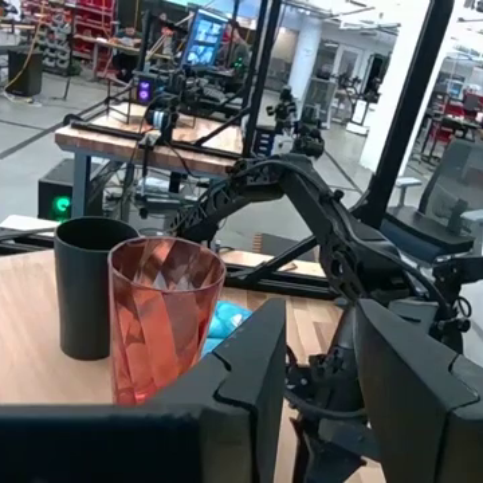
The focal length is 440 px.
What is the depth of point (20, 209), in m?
3.006
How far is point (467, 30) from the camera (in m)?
5.406
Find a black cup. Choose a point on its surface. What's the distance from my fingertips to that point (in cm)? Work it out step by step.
Where the fingertips would meet: at (327, 321), depth ~ 11.0 cm
Black cup: at (89, 235), depth ~ 43.8 cm
Ahead = object depth - fingertip depth = 43.8 - 11.0 = 32.8 cm
Right of the fingertips ~ -21.1 cm
Down from the fingertips ~ -2.9 cm
Total distance = sqrt(ahead**2 + right**2 + down**2) = sqrt(32.8**2 + (-21.1)**2 + (-2.9)**2) = 39.1 cm
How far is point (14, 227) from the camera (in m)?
0.916
